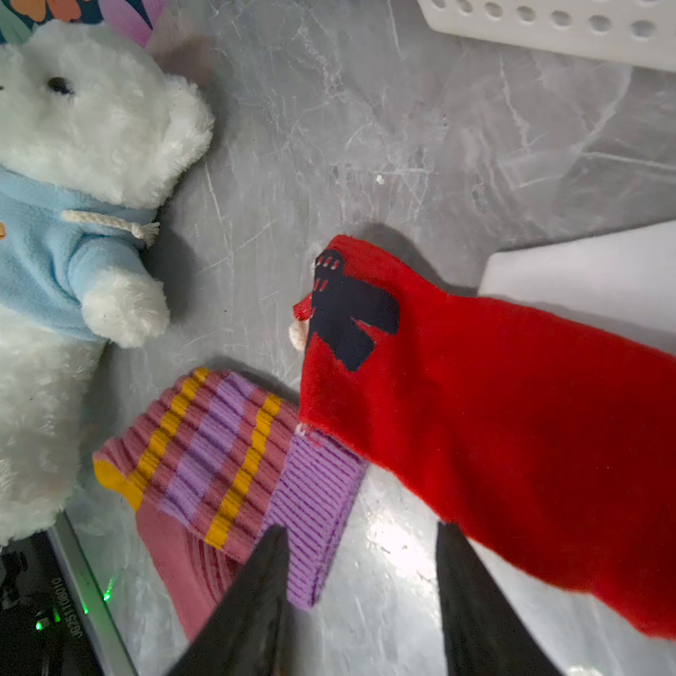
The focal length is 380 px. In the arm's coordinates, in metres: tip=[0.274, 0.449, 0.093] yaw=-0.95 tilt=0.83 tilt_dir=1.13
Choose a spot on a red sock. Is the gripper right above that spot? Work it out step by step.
Red sock: at (647, 477)
Going straight down, the gripper lands at: (421, 506)
Error right in the image ≈ 0.072 m
Error up in the image ≈ 0.013 m
Image right, in the arm's axes = (cos(yaw), sin(yaw)) = (cos(-0.95), sin(-0.95)) = (0.582, -0.813)
Image up, in the arm's axes = (-sin(yaw), cos(yaw)) = (0.813, 0.582)
Move = error right * image right + error up * image up = 0.072 * (0.582, -0.813) + 0.013 * (0.813, 0.582) = (0.052, -0.051) m
Target = tip + move = (0.274, 0.449) + (0.052, -0.051) = (0.326, 0.398) m
Length of the move = sqrt(0.052^2 + (-0.051)^2) = 0.073 m
Lined up (within 0.02 m)? 0.073 >= 0.02, so no
